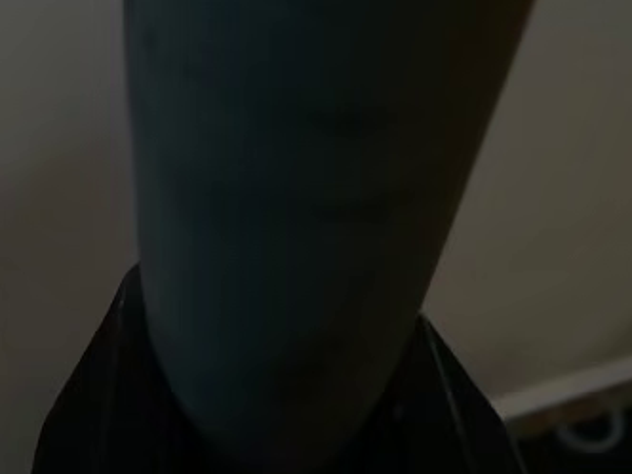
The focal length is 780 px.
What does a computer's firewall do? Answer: It monitors network traffic and blocks connections that aren't allowed.
From the camera, how far is pixel (141, 406)? (in centimeters) Answer: 6.5 cm.
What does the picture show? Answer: A dark, blurry close-up of a large, smooth, bluish-grey object between dark gripper parts, with a plain pale surface behind it.
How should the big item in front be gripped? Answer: Gently, around its sides
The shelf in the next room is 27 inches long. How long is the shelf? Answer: The shelf is 27 inches long.
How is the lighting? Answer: Very dim
Are the camera and the point at (307, 158) less than 7 cm apart? Answer: Yes.
What's the distance to pixel (402, 271) from the camera position? (in centimeters) Answer: 6.2 cm.
